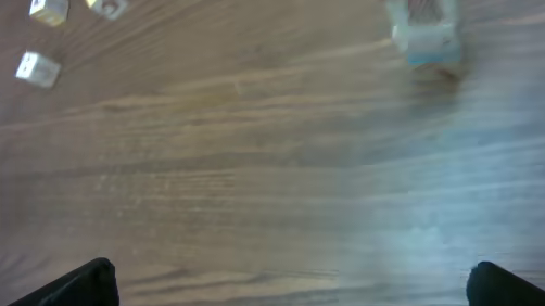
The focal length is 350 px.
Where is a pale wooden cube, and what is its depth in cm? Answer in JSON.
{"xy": [39, 69], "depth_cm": 41.5}
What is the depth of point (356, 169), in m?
0.235
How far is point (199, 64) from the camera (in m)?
0.328
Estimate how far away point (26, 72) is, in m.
0.410
